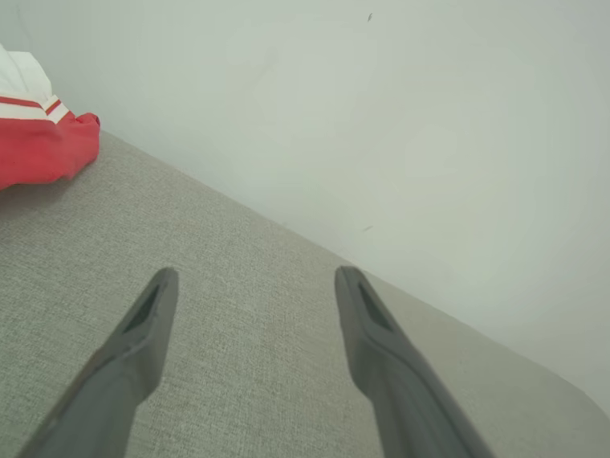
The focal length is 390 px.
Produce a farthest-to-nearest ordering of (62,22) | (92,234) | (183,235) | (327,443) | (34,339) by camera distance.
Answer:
(62,22)
(183,235)
(92,234)
(327,443)
(34,339)

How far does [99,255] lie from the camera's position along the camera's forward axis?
0.830ft

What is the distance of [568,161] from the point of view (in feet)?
2.10

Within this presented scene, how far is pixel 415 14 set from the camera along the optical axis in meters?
0.54

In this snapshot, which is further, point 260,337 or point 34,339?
point 260,337

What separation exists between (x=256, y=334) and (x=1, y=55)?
10.30 inches

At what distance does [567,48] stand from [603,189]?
0.763 ft

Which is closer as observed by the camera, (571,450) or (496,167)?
(571,450)

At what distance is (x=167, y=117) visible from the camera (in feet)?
1.82

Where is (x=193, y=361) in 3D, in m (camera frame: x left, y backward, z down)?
(0.069, -0.229, 0.083)

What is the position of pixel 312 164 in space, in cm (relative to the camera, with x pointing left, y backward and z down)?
(-1.0, -60.6, -9.6)

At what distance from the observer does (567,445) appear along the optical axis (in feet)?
1.46

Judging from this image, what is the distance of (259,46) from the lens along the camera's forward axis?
20.94 inches

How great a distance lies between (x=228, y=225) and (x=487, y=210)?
457 millimetres

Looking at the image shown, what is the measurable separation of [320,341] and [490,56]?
46.5cm

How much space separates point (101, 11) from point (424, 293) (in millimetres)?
664

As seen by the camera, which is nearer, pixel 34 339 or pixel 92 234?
pixel 34 339

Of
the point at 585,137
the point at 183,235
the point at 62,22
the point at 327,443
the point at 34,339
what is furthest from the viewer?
the point at 585,137

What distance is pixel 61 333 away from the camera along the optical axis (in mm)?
193

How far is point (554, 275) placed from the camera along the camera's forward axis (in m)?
0.73

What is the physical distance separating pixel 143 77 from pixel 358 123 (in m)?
0.31

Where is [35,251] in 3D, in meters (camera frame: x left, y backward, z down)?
(0.170, -0.224, 0.013)

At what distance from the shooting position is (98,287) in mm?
231
